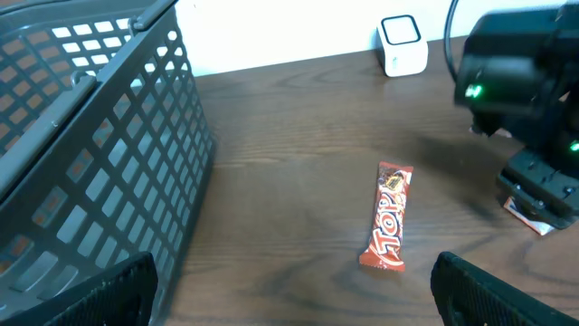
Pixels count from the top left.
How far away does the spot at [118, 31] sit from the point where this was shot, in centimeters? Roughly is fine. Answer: 40cm
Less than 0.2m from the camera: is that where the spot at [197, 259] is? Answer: no
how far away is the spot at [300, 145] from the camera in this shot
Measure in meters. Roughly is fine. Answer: 0.54m
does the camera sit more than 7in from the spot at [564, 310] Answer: yes
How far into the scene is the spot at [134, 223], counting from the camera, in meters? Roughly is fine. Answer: 0.28m
